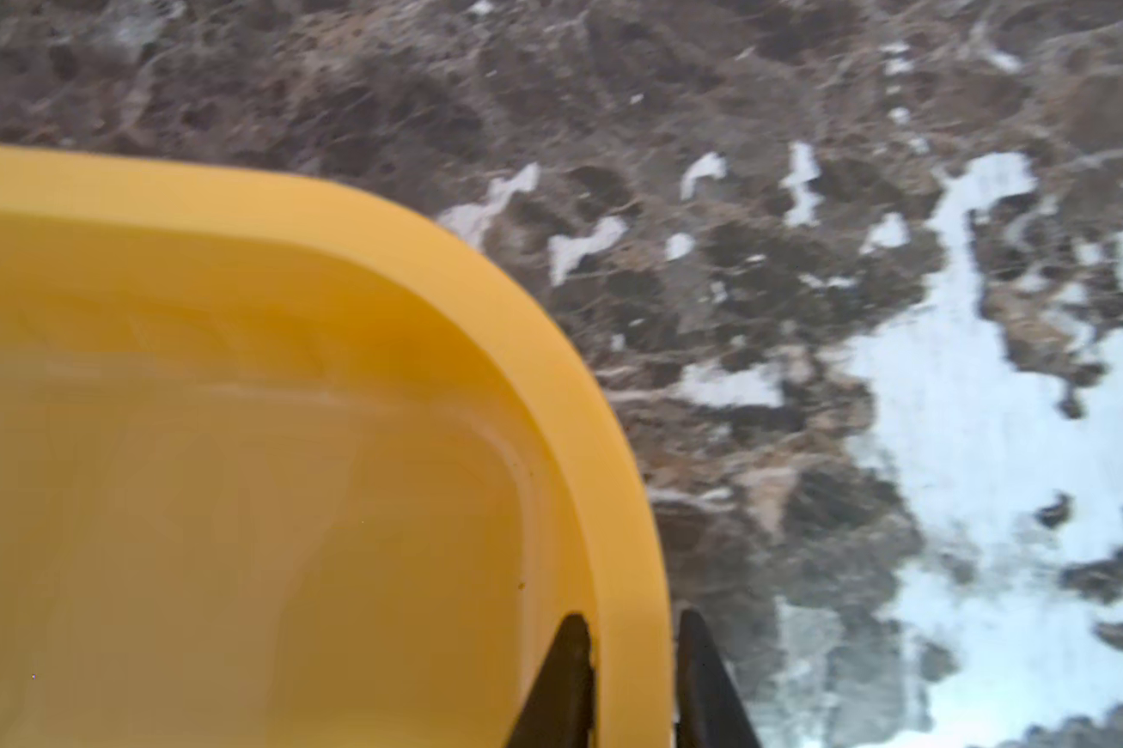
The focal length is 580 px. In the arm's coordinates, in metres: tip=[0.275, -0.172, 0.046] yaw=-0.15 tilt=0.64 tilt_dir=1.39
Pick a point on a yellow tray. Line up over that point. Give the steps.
Yellow tray: pixel (234, 493)
Spot straight below the gripper: (634, 639)
Offset right in the picture ~ -0.088 m
Offset up in the picture ~ 0.019 m
Picture right, in the arm's axes = (cos(yaw), sin(yaw)) = (cos(-0.15), sin(-0.15)) = (0.989, -0.149)
Picture up, in the arm's axes = (-sin(yaw), cos(yaw)) = (0.149, 0.989)
Move = offset right * picture right + offset up * picture up = -0.088 * (0.989, -0.149) + 0.019 * (0.149, 0.989) = (-0.084, 0.032) m
Target = tip + move = (0.275, -0.172) + (-0.084, 0.032) = (0.191, -0.140) m
Distance to move = sqrt((-0.084)**2 + 0.032**2) = 0.090 m
Lined up to begin with (within 0.02 m)? 0.090 >= 0.02, so no
